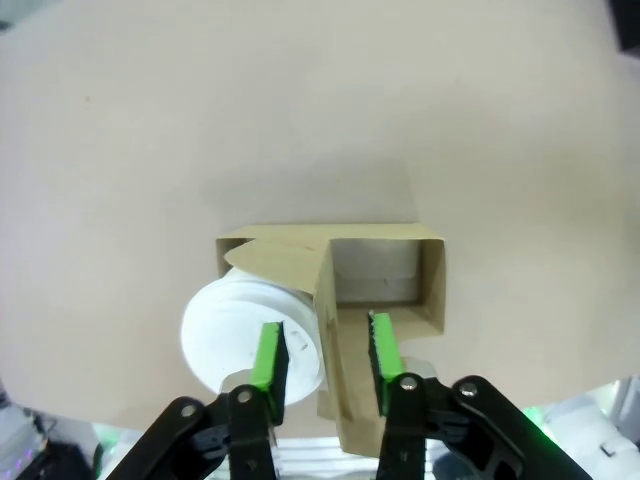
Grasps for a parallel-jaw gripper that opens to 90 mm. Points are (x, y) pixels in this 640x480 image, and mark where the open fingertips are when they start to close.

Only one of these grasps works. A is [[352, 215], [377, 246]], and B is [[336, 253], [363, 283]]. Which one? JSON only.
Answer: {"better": "A", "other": "misses"}

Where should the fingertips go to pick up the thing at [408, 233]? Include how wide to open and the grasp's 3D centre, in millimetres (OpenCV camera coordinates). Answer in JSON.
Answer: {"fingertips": [[381, 246], [383, 216]], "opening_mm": 28, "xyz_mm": [57, -13, 329]}

